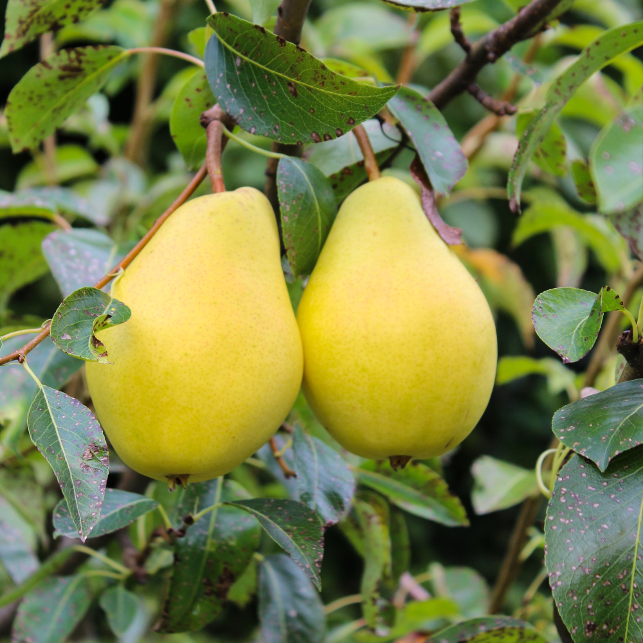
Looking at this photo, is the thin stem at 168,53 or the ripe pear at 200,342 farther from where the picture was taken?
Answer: The thin stem is further away.
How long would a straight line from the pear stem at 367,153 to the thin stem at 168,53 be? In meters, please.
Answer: Best guess: 0.093 m.
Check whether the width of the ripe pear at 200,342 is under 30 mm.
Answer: nope
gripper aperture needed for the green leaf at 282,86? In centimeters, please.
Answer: I'd say 3.0 cm.
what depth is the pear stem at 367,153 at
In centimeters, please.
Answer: It's roughly 36.4 cm from the lens.
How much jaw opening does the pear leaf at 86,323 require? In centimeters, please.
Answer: Something like 2.3 cm.
